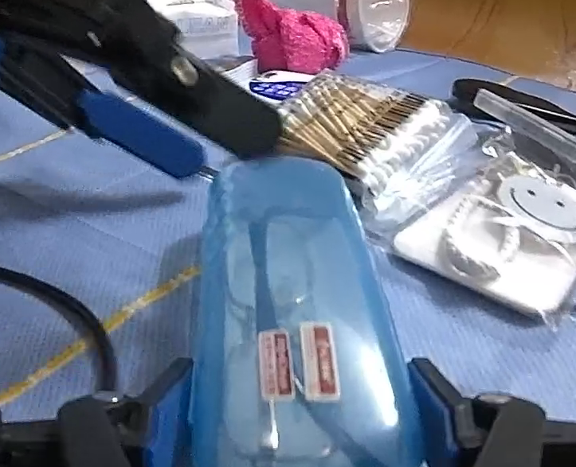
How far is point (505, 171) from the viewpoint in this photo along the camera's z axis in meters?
0.251

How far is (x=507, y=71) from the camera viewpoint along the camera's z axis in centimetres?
49.0

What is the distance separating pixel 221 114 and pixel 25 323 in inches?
3.84

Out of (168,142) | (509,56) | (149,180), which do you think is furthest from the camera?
(509,56)

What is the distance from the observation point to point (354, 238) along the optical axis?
6.20 inches

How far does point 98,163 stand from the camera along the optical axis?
0.287m

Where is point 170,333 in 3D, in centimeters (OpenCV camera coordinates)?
(-3.7, 3.2, 18.4)

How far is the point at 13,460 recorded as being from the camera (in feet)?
0.269

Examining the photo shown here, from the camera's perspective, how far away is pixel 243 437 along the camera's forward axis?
10.4cm

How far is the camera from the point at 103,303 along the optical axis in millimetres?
196

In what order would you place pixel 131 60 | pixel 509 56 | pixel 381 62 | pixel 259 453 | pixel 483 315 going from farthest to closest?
pixel 509 56
pixel 381 62
pixel 483 315
pixel 131 60
pixel 259 453

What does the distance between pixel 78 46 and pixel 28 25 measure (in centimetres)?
1.5

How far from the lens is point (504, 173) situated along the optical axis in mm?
250

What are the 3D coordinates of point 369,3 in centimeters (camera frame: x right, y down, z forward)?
(7.3, -20.9, 50.8)

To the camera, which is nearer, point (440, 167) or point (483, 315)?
point (483, 315)

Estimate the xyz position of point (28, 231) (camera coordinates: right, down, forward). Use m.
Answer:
(-0.109, -0.001, 0.233)

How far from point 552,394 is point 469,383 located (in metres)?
0.026

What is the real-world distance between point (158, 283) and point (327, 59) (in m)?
0.242

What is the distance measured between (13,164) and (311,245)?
0.205 meters

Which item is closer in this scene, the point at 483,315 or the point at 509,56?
the point at 483,315

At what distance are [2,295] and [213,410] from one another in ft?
0.407

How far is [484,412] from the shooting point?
9.4 cm

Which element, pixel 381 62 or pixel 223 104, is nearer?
pixel 223 104
